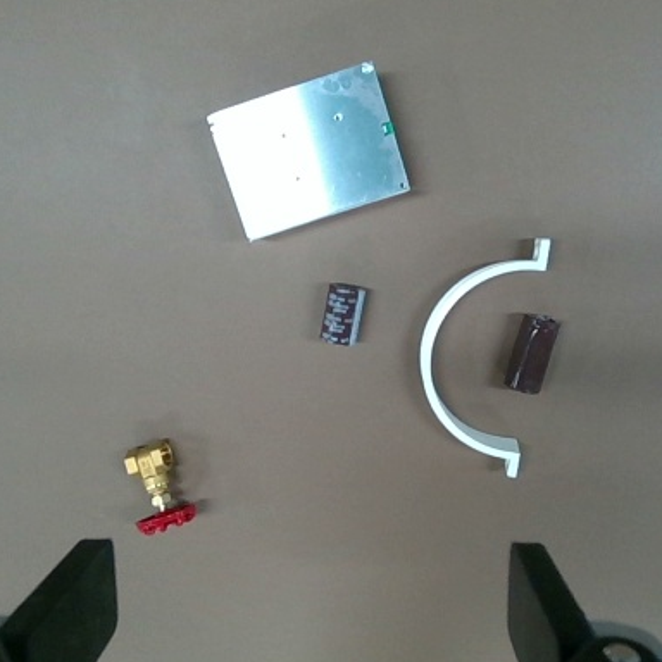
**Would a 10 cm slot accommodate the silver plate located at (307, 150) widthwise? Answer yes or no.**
no

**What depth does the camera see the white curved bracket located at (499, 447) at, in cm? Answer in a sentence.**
The white curved bracket located at (499, 447) has a depth from the camera of 55.6 cm.

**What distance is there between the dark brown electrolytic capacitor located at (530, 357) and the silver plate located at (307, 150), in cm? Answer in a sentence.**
Measured in 3D, the distance from the dark brown electrolytic capacitor located at (530, 357) to the silver plate located at (307, 150) is 23.8 cm.

